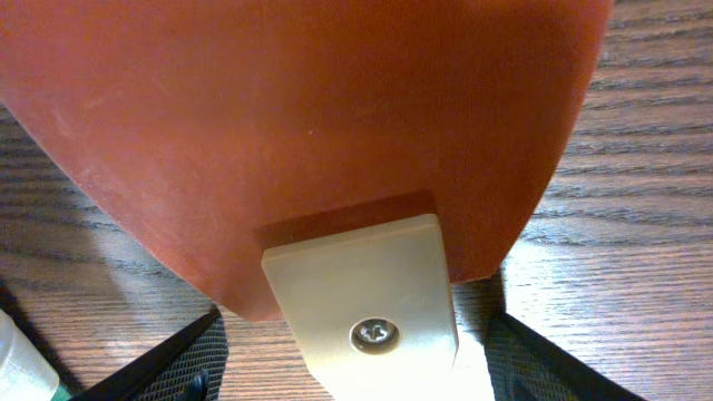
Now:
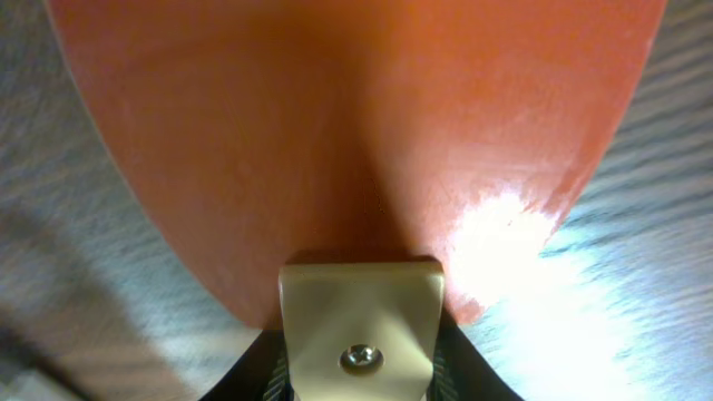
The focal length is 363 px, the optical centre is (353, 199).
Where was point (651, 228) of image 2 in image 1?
[668, 243]
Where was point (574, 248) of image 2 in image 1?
[590, 244]
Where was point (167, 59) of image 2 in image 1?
out of view
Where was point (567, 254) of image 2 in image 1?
[581, 248]
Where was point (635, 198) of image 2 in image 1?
[667, 207]
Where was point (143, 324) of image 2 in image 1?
[90, 209]
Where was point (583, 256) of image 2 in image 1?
[595, 255]
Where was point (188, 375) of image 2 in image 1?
[129, 284]
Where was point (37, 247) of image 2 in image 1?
out of view
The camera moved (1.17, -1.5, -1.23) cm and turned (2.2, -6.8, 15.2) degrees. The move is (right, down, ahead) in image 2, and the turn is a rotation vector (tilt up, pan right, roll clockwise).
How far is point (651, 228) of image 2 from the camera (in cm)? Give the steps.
Match in image 1: (668, 243)
Lens distortion: small
With the camera's turn undone = (668, 243) rotated by (-2.2, 6.8, -15.2) degrees = (755, 162)
Disparity in x = 755 - 651 = 104 px
Pixels from centre = 755 - 353 = 402 px
Depth = (focal length * move right - pixels from centre * move ahead) / disparity = (363 * 1.17 - 402 * (-1.23)) / 104 = (424.71 - (-494.46)) / 104 = 919.17 / 104 = 8.8 cm
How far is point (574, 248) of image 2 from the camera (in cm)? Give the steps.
Match in image 1: (590, 244)
Lens distortion: small
With the camera's turn undone = (590, 244) rotated by (-2.2, 6.8, -15.2) degrees = (663, 187)
Disparity in x = 663 - 574 = 89 px
Pixels from centre = 663 - 353 = 310 px
Depth = (focal length * move right - pixels from centre * move ahead) / disparity = (363 * 1.17 - 310 * (-1.23)) / 89 = (424.71 - (-381.3)) / 89 = 806.01 / 89 = 9.1 cm
